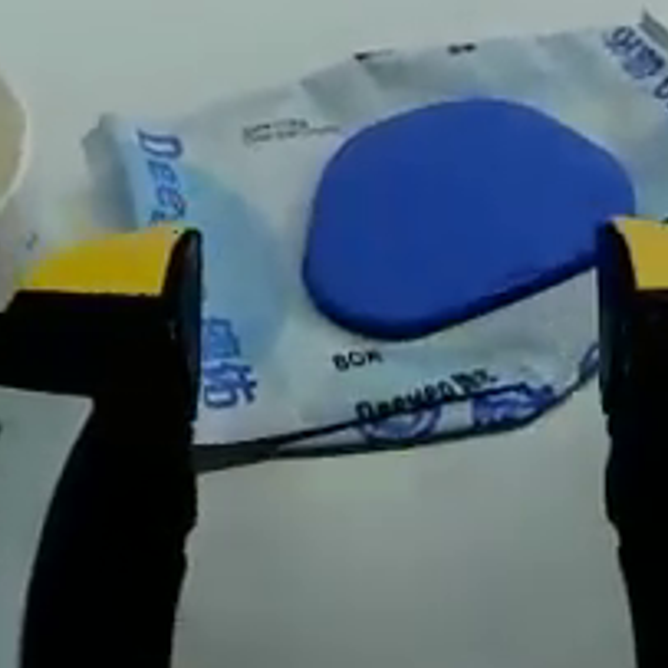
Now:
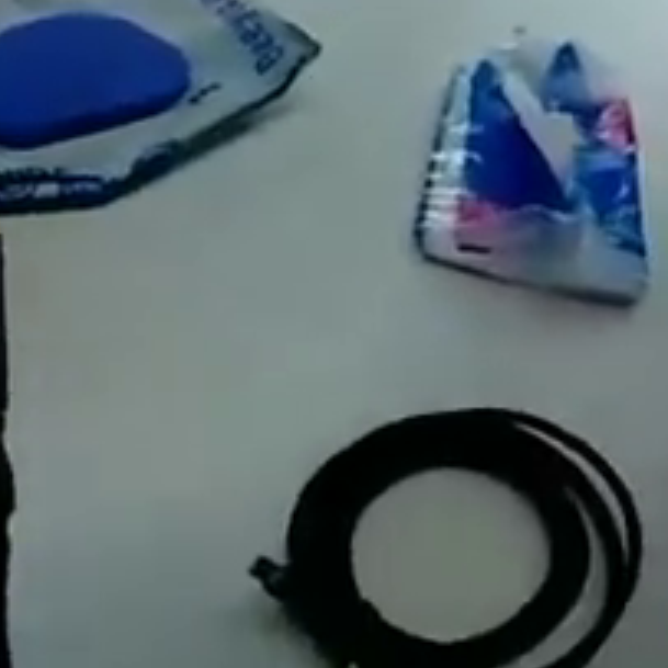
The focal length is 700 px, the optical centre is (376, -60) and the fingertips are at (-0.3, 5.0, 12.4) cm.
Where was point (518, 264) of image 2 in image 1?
out of view
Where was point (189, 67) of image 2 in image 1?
[631, 189]
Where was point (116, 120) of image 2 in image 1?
[543, 283]
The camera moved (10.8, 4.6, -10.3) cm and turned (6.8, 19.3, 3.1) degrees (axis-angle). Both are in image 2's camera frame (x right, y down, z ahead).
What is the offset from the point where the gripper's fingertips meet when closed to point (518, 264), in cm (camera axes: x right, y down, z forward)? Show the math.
Match in image 1: out of view, so can't triangulate
Depth by eye ≈ 26.1 cm
Right of the camera ≈ 5.8 cm
Down from the camera ≈ 13.3 cm
Offset = (right, down, depth) - fingertips = (5.8, 13.3, 26.1) - (-0.3, 5.0, 12.4) = (6.1, 8.3, 13.7) cm
Between the fingers? no
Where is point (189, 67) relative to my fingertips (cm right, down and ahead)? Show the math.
Match in image 1: (631, 189)
Lens distortion: too large to triangulate
Depth by eye ≈ 32.5 cm
Right of the camera ≈ -9.1 cm
Down from the camera ≈ 6.1 cm
Offset = (right, down, depth) - fingertips = (-9.1, 6.1, 32.5) - (-0.3, 5.0, 12.4) = (-8.8, 1.1, 20.1) cm
Between the fingers? no
